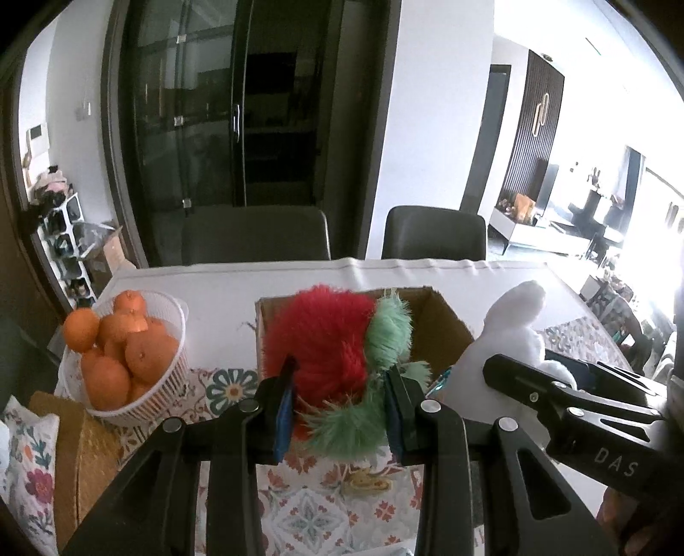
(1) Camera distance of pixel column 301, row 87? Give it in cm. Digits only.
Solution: 113
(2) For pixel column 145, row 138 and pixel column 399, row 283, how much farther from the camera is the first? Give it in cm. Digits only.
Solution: 40
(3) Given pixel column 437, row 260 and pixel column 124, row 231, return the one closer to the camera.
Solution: pixel column 437, row 260
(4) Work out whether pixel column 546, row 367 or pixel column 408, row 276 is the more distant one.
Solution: pixel column 408, row 276
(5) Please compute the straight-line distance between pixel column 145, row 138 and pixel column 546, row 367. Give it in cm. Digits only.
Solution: 175
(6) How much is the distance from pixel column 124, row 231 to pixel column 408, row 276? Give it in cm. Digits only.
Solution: 165
